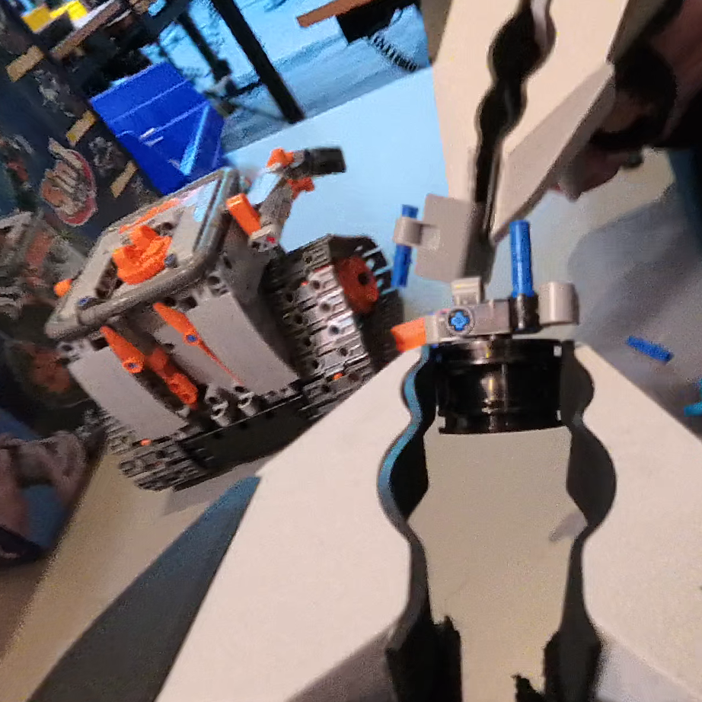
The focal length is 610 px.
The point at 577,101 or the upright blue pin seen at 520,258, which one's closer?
The upright blue pin seen at 520,258 is in front.
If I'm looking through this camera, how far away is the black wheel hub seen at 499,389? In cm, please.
12.6cm from the camera.
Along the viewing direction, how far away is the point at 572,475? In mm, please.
I'd estimate 101mm.
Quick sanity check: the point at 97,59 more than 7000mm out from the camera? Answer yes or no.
no
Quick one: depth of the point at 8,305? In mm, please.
442mm, roughly.
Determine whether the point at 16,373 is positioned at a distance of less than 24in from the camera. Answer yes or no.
yes
